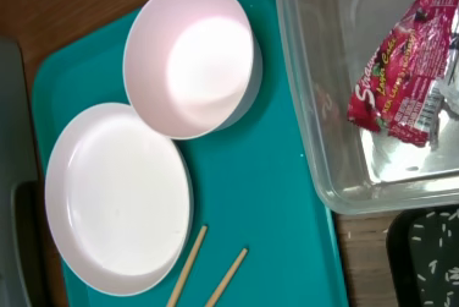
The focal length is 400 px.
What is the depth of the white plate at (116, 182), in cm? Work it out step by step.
Real size ≈ 18.4 cm
Edges: (118, 104), (118, 295)
Apparent size = 295 - 104 = 191 px
Depth = focal length · real size / apparent size = 400 · 18.4 / 191 = 38.5 cm
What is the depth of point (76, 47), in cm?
39.5
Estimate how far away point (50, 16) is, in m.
0.433
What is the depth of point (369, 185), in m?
0.297
